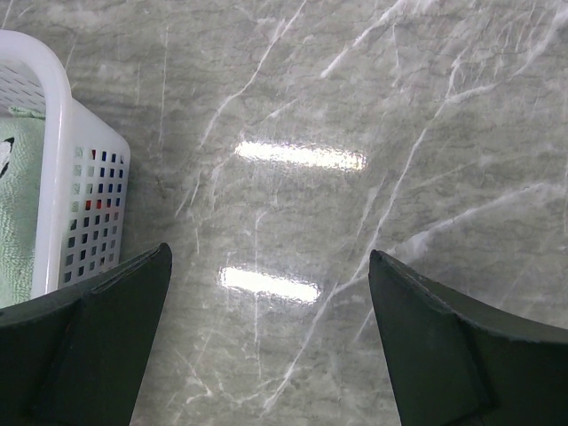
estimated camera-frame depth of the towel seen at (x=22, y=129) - 8.8 inches
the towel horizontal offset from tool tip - 6.5 inches to the left
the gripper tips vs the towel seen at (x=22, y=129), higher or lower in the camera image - lower
